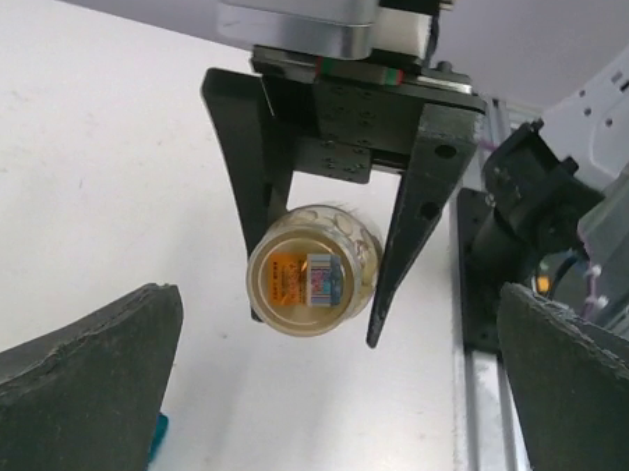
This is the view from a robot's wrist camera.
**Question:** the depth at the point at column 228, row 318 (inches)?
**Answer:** Roughly 17.0 in.

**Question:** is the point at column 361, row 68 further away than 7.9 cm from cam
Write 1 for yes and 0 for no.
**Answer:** 1

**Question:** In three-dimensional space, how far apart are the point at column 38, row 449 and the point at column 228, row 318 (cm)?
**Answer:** Roughly 35.0 cm.

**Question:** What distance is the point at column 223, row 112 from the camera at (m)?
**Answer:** Roughly 0.198 m.

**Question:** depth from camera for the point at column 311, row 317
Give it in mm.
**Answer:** Roughly 192 mm.

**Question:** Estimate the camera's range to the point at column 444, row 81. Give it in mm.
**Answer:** Roughly 191 mm.

